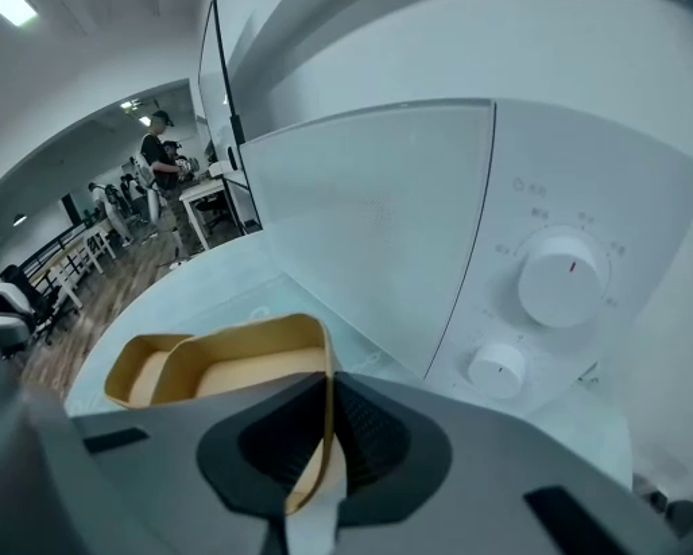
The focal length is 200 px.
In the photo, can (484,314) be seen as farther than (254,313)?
No

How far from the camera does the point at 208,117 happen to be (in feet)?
3.844

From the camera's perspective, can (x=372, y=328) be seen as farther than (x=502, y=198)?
Yes

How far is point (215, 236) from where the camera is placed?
2594mm

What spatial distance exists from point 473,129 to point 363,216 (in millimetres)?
100

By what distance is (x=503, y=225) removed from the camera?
0.284ft

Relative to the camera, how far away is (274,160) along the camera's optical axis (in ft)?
0.707

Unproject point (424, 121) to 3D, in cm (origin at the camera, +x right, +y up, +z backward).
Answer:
(4.1, 8.1, -8.8)

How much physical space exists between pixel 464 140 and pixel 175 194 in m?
2.744

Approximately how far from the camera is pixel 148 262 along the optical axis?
2284 millimetres

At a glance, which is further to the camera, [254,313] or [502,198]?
[254,313]

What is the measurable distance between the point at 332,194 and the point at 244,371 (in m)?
0.172

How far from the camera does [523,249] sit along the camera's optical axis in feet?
0.272

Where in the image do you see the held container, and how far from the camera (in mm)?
(243, 360), 157 mm

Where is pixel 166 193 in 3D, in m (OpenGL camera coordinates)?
(-2.004, 0.951, -1.709)

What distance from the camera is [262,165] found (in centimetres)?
24.3

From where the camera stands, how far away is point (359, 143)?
0.124m

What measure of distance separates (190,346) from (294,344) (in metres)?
0.104
